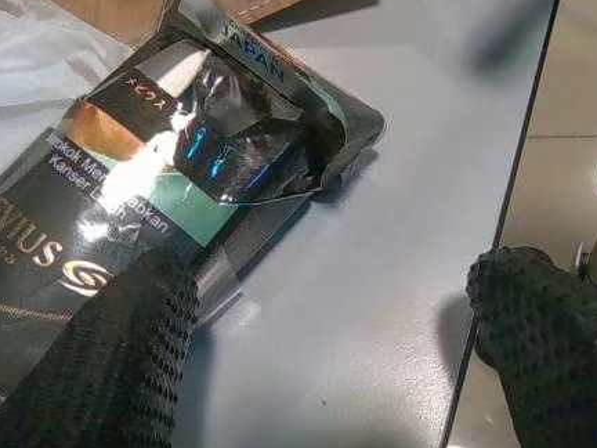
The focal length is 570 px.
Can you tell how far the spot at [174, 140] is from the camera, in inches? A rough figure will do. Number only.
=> 4
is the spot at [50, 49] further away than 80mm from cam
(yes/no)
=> yes
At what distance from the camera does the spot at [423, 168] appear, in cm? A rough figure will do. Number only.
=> 13
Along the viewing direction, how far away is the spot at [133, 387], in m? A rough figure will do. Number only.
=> 0.07
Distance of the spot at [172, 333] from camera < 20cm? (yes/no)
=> yes
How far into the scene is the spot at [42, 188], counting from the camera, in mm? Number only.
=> 113
